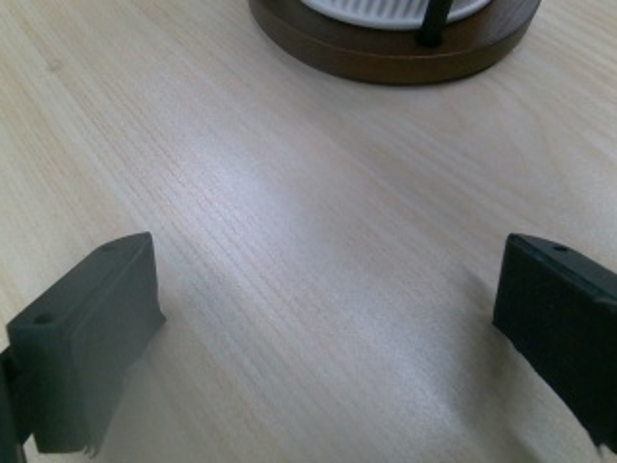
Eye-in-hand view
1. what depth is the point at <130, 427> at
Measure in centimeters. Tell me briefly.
Along the camera's viewing axis, the point at <130, 427> is 8.6 cm out.
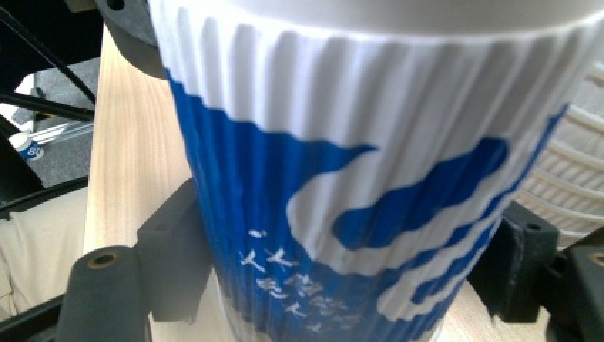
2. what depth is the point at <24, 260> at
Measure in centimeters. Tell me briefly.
Along the camera's viewing axis, the point at <24, 260> is 28.4 cm out.
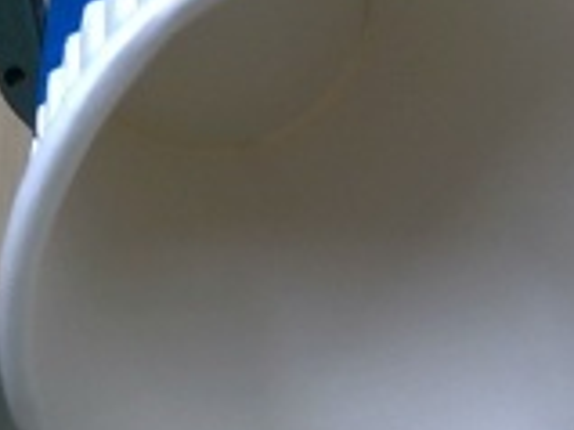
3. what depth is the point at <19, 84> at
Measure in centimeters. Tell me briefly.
Along the camera's viewing axis, the point at <19, 84> is 12.3 cm out.
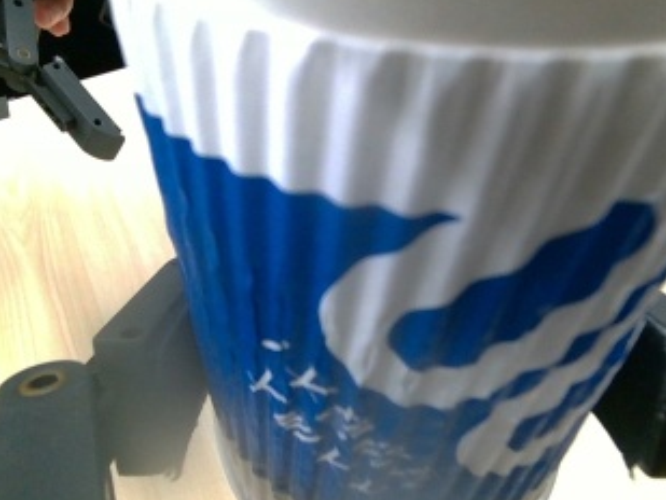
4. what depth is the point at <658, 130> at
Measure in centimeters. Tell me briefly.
Along the camera's viewing axis, the point at <658, 130> is 3.6 cm out.
